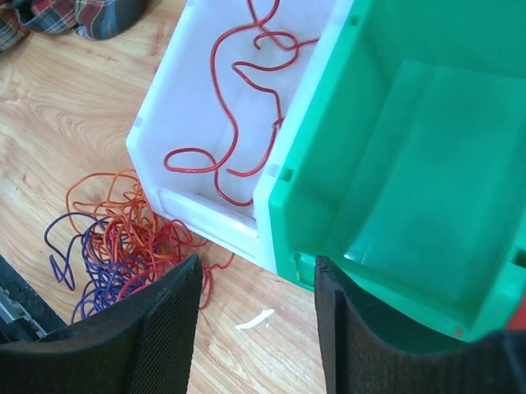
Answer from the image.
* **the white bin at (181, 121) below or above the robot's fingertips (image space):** above
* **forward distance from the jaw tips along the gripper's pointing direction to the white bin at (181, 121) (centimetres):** 14.8
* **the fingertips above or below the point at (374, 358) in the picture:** above
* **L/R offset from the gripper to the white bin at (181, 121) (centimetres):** 6.1 left
